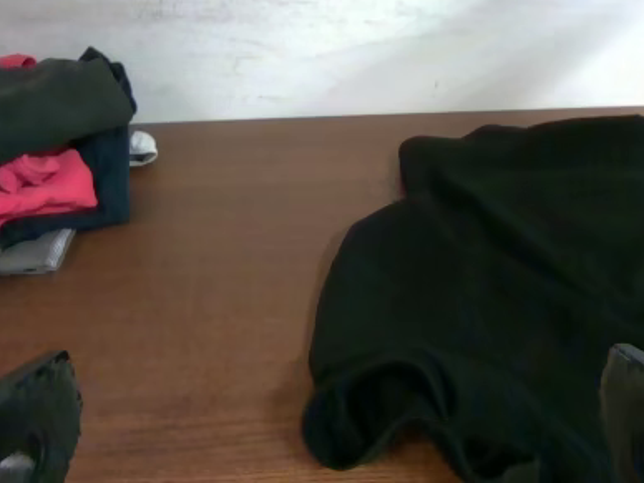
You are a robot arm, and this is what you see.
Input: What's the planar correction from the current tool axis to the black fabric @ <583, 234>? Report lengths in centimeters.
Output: Right by 18.1 centimeters, then down by 14.2 centimeters
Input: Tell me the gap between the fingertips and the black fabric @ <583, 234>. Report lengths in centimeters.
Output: Approximately 36.3 centimeters
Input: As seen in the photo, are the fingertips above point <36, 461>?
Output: Yes
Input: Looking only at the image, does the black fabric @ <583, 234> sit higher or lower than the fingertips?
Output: Higher
